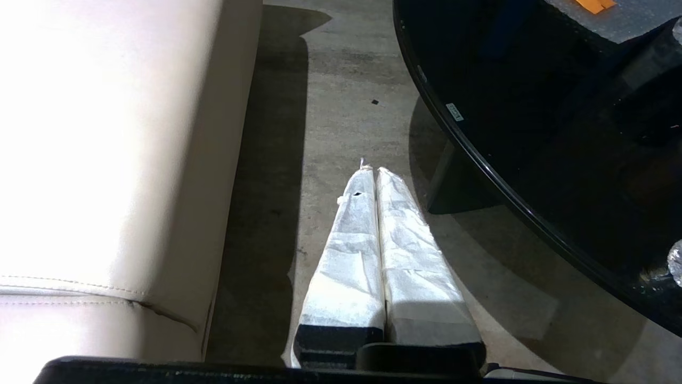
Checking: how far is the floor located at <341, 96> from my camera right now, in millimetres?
972 millimeters
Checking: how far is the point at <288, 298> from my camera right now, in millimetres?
688 millimeters
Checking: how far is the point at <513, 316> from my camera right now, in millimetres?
712 millimeters
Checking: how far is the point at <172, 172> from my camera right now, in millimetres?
330 millimeters
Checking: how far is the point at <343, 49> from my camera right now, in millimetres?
1067 millimeters
